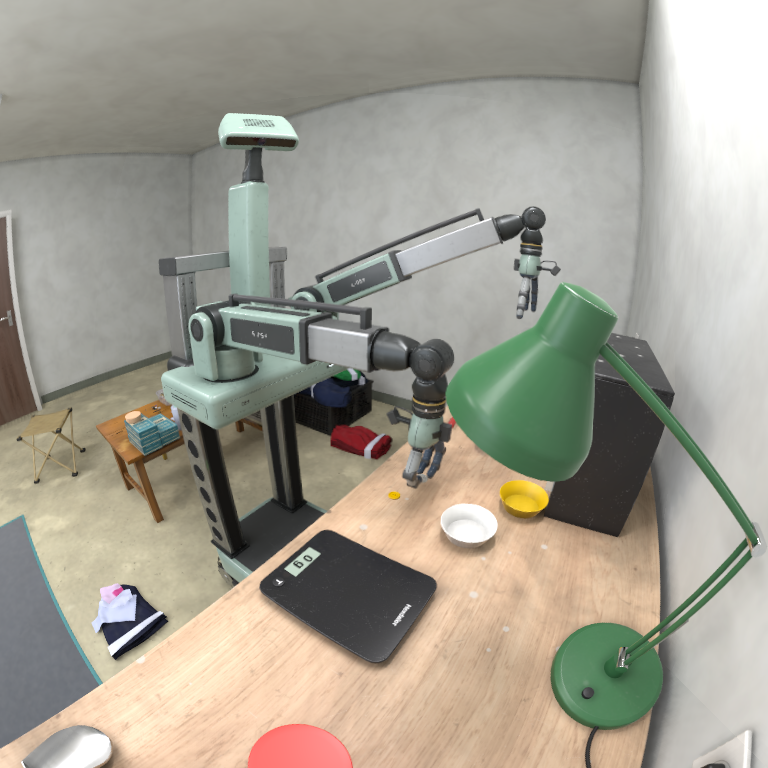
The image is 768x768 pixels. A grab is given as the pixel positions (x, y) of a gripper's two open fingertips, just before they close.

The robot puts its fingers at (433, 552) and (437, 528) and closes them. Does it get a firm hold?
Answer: No

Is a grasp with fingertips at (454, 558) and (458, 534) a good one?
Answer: Yes

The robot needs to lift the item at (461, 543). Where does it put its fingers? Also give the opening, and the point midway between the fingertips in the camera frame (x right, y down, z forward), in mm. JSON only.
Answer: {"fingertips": [[441, 542], [484, 548]], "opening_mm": 74, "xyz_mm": [132, 272, 572]}

